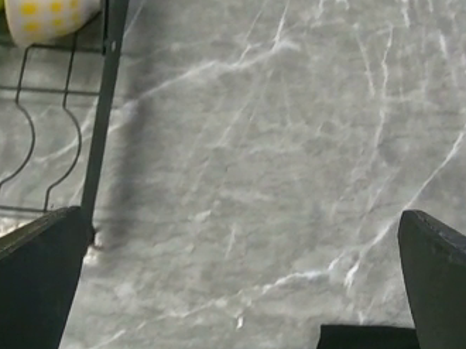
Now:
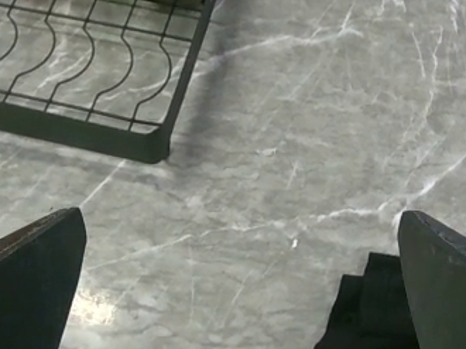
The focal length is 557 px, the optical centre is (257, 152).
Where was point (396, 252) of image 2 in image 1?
[349, 316]
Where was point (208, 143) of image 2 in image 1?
[133, 215]
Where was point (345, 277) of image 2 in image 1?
out of view
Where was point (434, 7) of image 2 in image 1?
out of view
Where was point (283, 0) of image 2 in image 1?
[203, 14]
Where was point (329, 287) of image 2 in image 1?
out of view
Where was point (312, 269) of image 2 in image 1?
out of view
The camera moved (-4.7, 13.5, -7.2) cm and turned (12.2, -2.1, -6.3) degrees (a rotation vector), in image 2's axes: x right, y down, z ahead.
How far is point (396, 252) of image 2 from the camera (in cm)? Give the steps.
Same point in image 1: (349, 316)
Lens distortion: small
With the camera's turn undone = (349, 316) rotated by (-12.2, 2.1, 6.3) degrees = (352, 469)
Parallax in y = 469 - 252 = 217 px
Pixels from centre = 469 - 152 = 317 px
Depth = (focal length * move down - pixels from centre * move ahead) / parallax = (557 * 13.5 - 317 * (-7.2)) / 217 = (7519.5 - (-2282.4)) / 217 = 9801.9 / 217 = 45.2 cm
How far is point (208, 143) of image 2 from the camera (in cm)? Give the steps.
Same point in image 1: (133, 215)
Lens distortion: small
With the camera's turn undone = (133, 215) rotated by (-12.2, 2.1, 6.3) degrees = (136, 325)
Parallax in y = 325 - 143 = 182 px
Pixels from centre = 325 - 152 = 173 px
Depth = (focal length * move down - pixels from centre * move ahead) / parallax = (557 * 13.5 - 173 * (-7.2)) / 182 = (7519.5 - (-1245.6)) / 182 = 8765.1 / 182 = 48.2 cm
